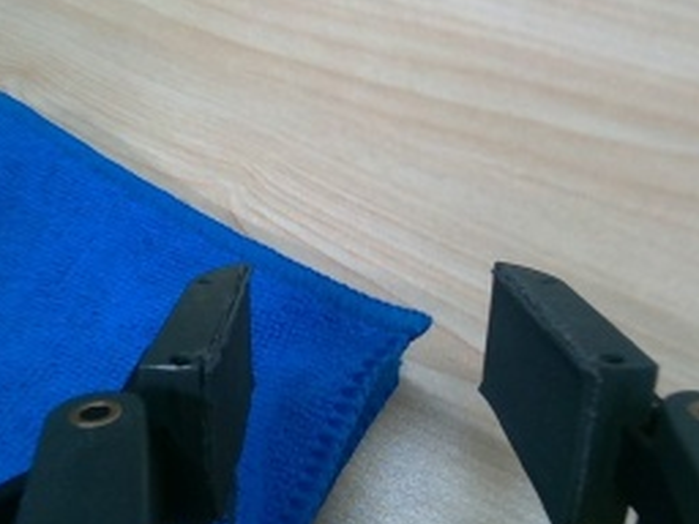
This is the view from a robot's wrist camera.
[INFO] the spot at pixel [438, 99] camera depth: 17.5 centimetres
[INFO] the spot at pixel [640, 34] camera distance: 18.3 centimetres
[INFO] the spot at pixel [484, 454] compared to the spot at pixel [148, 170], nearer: The spot at pixel [484, 454]
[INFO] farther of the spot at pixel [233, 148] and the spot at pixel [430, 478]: The spot at pixel [233, 148]
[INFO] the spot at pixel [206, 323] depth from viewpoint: 7.7 centimetres
